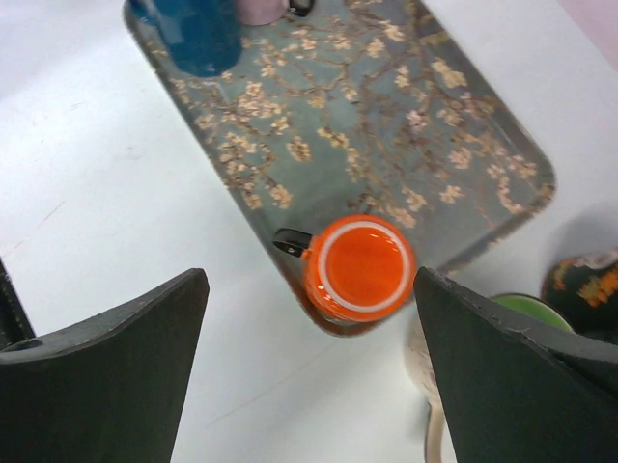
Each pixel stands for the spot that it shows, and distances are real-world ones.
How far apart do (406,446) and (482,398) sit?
29.7 centimetres

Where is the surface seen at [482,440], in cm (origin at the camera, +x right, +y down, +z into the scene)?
(4.2, 5.2, 9.4)

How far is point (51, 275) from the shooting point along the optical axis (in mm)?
357

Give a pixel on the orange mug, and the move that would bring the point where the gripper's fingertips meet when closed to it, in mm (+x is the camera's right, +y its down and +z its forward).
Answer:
(359,269), offset (37, 11, 143)

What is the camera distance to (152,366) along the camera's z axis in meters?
0.099

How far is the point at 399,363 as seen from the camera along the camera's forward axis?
1.181 ft

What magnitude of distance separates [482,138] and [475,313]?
37.4cm

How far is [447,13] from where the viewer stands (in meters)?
0.456

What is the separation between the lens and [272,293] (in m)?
0.366

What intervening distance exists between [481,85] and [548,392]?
436 mm

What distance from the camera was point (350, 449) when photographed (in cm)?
34.0

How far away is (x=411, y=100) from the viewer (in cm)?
42.0

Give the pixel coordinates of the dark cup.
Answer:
(586, 282)

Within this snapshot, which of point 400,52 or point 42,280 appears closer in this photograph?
point 42,280

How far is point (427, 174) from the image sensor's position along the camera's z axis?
1.319 ft

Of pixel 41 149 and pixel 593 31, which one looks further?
pixel 593 31

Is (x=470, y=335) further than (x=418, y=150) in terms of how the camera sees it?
No

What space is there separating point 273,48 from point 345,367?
1.148 ft

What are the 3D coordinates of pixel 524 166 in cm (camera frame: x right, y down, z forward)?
(23.4, -7.5, 41.5)
